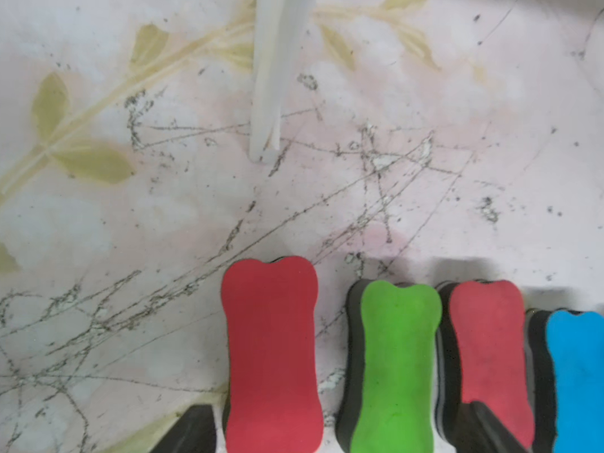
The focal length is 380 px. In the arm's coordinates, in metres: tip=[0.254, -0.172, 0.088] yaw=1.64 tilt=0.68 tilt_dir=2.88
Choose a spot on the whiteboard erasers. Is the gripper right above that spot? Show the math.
Whiteboard erasers: pixel (394, 378)
Going straight down, the gripper lands at: (301, 374)
Error right in the picture ≈ 0.039 m
Error up in the picture ≈ -0.004 m
Picture right, in the arm's axes = (cos(yaw), sin(yaw)) = (cos(1.64), sin(1.64)) = (-0.069, 0.998)
Picture up, in the arm's axes = (-sin(yaw), cos(yaw)) = (-0.998, -0.069)
Move = error right · picture right + error up · picture up = 0.039 · (-0.069, 0.998) + (-0.004) · (-0.998, -0.069) = (0.001, 0.039) m
Target = tip + move = (0.254, -0.172) + (0.001, 0.039) = (0.255, -0.133) m
Distance to move = √(0.001² + 0.039²) = 0.039 m
Lined up (within 0.02 m)? 0.039 ≥ 0.02, so no
